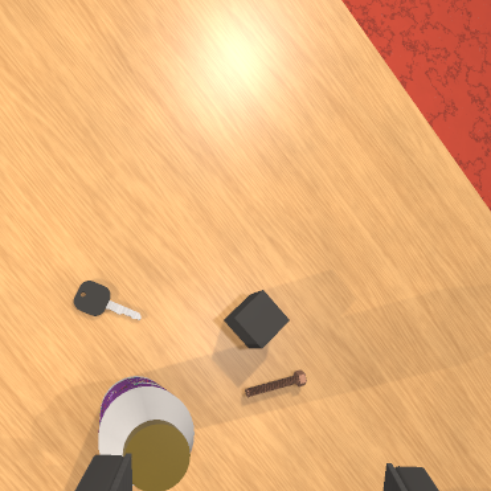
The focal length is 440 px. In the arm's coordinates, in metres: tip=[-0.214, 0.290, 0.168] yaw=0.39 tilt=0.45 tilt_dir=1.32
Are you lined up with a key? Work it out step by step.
Key: pixel (99, 301)
Spot straight below the gripper: (169, 402)
Gap right in the picture ≈ -0.060 m
Gap up in the picture ≈ 0.080 m
Picture right, in the arm's axes = (cos(yaw), sin(yaw)) = (cos(0.39), sin(0.39)) = (0.925, 0.380)
Picture up, in the arm's axes = (-sin(yaw), cos(yaw)) = (-0.380, 0.925)
Move = gap right · picture right + gap up · picture up = -0.060 · (0.925, 0.380) + 0.080 · (-0.380, 0.925) = (-0.086, 0.051) m
Target = tip + move = (-0.214, 0.290) + (-0.086, 0.051) = (-0.300, 0.341) m
Distance to move = √((-0.086)² + 0.051²) = 0.100 m
Lined up (within 0.02 m)? 0.100 ≥ 0.02, so no
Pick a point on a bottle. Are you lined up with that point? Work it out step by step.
Bottle: pixel (150, 438)
Spot straight below the gripper: (169, 402)
Gap right in the picture ≈ -0.031 m
Gap up in the picture ≈ 0.003 m
Picture right, in the arm's axes = (cos(yaw), sin(yaw)) = (cos(0.39), sin(0.39)) = (0.925, 0.380)
Picture up, in the arm's axes = (-sin(yaw), cos(yaw)) = (-0.380, 0.925)
Move = gap right · picture right + gap up · picture up = -0.031 · (0.925, 0.380) + 0.003 · (-0.380, 0.925) = (-0.030, -0.009) m
Target = tip + move = (-0.214, 0.290) + (-0.030, -0.009) = (-0.244, 0.281) m
Distance to move = √((-0.030)² + (-0.009)²) = 0.031 m
Lined up (within 0.02 m)? 0.031 ≥ 0.02, so no
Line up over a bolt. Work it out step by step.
Bolt: pixel (278, 384)
Spot straight below the gripper: (169, 402)
Gap right in the picture ≈ 0.092 m
Gap up in the picture ≈ 0.016 m
Picture right, in the arm's axes = (cos(yaw), sin(yaw)) = (cos(0.39), sin(0.39)) = (0.925, 0.380)
Picture up, in the arm's axes = (-sin(yaw), cos(yaw)) = (-0.380, 0.925)
Move = gap right · picture right + gap up · picture up = 0.092 · (0.925, 0.380) + 0.016 · (-0.380, 0.925) = (0.079, 0.050) m
Target = tip + move = (-0.214, 0.290) + (0.079, 0.050) = (-0.135, 0.340) m
Distance to move = √(0.079² + 0.050²) = 0.093 m
Lined up before the move (within 0.02 m)? 0.093 ≥ 0.02, so no
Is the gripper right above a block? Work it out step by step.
Block: pixel (257, 320)
Spot straight below the gripper: (169, 402)
Gap right in the picture ≈ 0.063 m
Gap up in the picture ≈ 0.068 m
Picture right, in the arm's axes = (cos(yaw), sin(yaw)) = (cos(0.39), sin(0.39)) = (0.925, 0.380)
Picture up, in the arm's axes = (-sin(yaw), cos(yaw)) = (-0.380, 0.925)
Move = gap right · picture right + gap up · picture up = 0.063 · (0.925, 0.380) + 0.068 · (-0.380, 0.925) = (0.032, 0.087) m
Target = tip + move = (-0.214, 0.290) + (0.032, 0.087) = (-0.182, 0.377) m
Distance to move = √(0.032² + 0.087²) = 0.093 m
Lined up (within 0.02 m)? 0.093 ≥ 0.02, so no
